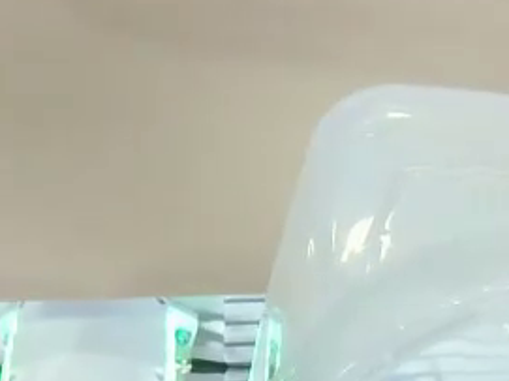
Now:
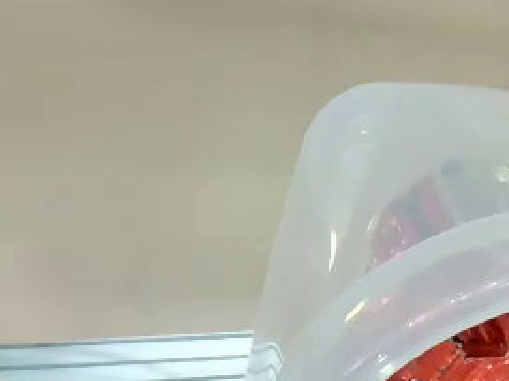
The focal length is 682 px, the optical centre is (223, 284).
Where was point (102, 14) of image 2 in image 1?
out of view
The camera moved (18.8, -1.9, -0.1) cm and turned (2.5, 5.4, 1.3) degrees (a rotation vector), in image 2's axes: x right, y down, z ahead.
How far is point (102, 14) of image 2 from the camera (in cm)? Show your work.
Match in image 1: out of view, so can't triangulate
Depth by eye: about 30.8 cm
